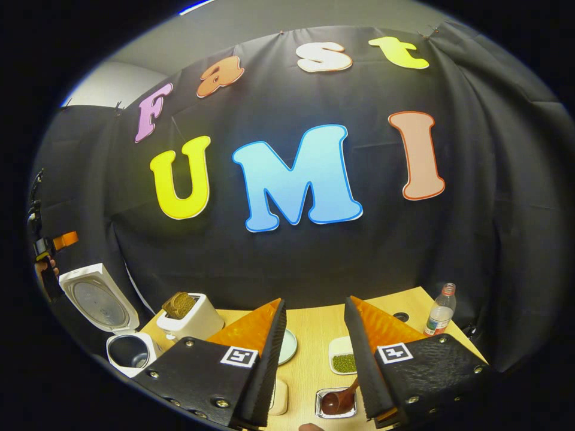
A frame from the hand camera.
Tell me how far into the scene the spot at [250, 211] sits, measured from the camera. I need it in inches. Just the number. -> 21.9
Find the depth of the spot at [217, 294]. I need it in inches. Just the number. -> 25.4
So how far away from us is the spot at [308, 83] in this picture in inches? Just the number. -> 18.0
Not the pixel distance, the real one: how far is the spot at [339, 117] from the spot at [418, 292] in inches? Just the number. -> 26.7
